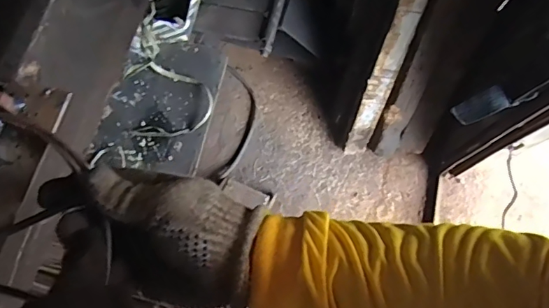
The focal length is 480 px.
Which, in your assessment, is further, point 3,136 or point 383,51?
point 383,51

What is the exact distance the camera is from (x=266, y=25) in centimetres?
99.5

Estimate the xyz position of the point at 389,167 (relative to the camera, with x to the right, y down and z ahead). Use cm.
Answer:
(32.2, 3.6, 132.6)

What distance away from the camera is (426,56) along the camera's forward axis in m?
1.013

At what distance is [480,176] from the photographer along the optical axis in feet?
4.365

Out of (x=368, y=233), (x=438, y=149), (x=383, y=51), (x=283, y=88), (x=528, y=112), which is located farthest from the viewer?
(x=283, y=88)

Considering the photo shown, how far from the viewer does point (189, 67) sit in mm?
978

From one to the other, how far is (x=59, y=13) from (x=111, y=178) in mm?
178

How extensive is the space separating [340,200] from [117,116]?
2.114 feet

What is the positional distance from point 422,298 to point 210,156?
107.3 centimetres

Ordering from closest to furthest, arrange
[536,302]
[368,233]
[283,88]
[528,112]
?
[536,302] < [368,233] < [528,112] < [283,88]

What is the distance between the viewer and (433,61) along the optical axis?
102.7 cm

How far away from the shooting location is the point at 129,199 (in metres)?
0.314

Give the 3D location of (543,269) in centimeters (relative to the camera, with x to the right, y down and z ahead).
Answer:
(15.7, 6.8, 27.8)

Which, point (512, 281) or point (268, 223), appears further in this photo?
point (268, 223)

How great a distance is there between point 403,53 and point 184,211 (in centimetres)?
80.9

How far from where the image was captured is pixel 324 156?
133.9cm

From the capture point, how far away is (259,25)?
39.17 inches

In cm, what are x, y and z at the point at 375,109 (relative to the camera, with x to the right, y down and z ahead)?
(24.8, -11.1, 115.8)

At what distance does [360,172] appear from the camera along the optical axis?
4.369 ft

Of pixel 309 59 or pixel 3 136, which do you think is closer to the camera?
pixel 3 136

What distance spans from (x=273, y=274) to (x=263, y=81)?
3.651ft

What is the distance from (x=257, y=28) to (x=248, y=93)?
398 mm
